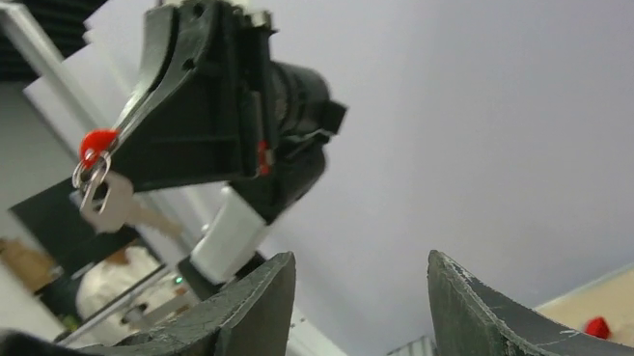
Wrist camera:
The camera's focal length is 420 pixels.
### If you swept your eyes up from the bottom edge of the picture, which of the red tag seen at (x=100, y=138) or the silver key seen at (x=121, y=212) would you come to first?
the silver key

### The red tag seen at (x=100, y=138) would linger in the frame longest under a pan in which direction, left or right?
left

